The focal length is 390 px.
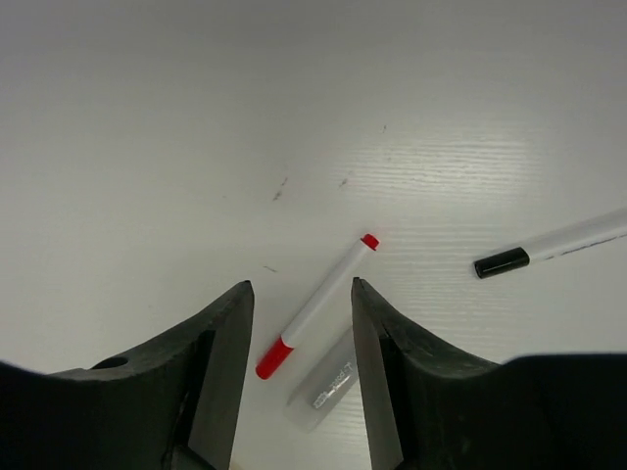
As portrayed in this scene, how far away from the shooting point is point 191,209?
274 mm

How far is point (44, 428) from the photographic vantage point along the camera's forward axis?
0.039 m

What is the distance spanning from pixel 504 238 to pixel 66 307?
1.037 ft

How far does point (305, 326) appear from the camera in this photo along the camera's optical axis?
0.875ft

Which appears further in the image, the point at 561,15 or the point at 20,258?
the point at 20,258

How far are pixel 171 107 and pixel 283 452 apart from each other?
0.258 metres

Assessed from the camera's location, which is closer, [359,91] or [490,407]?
[490,407]

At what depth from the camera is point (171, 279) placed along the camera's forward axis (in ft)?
0.910

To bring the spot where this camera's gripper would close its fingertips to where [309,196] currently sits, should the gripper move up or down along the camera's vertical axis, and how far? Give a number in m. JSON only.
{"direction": "up", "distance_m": 0.048}

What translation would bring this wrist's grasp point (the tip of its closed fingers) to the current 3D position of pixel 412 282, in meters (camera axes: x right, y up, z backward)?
(0.071, -0.011, -0.111)

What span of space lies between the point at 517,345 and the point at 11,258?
370mm

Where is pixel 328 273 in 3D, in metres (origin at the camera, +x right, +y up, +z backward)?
(0.009, -0.025, -0.266)

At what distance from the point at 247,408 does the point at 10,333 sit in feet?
0.626

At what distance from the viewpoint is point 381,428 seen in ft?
0.242

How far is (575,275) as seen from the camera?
250mm

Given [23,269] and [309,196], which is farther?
[23,269]

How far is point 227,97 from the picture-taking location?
0.879 ft

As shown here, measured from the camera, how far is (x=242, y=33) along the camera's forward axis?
265 mm

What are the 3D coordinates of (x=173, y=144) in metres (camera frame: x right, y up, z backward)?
(-0.100, 0.066, -0.273)

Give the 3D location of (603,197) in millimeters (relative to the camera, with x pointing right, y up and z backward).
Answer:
(185, 26, -246)

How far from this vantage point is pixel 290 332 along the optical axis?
0.267 meters

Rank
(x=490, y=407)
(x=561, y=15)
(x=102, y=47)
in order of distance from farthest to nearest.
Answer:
(x=102, y=47) > (x=561, y=15) > (x=490, y=407)

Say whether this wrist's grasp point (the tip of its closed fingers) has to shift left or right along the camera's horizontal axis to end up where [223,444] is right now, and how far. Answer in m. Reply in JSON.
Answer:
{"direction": "left", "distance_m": 0.017}

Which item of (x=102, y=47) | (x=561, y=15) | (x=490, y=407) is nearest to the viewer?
(x=490, y=407)

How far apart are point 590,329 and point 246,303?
0.785 ft

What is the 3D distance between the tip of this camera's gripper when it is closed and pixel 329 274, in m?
0.118

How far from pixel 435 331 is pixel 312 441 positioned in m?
0.117
